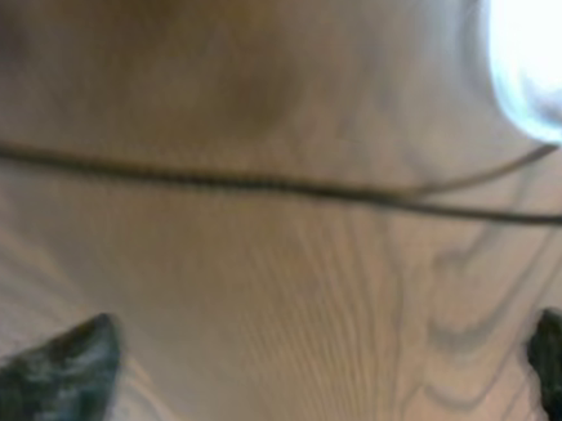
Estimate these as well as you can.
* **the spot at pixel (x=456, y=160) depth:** 15.9 cm.
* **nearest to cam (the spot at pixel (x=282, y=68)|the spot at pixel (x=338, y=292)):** The spot at pixel (x=282, y=68).
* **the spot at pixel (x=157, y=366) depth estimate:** 27.4 cm.
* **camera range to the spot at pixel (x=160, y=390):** 29.8 cm.
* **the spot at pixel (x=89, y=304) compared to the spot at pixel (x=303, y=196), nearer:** The spot at pixel (x=303, y=196).
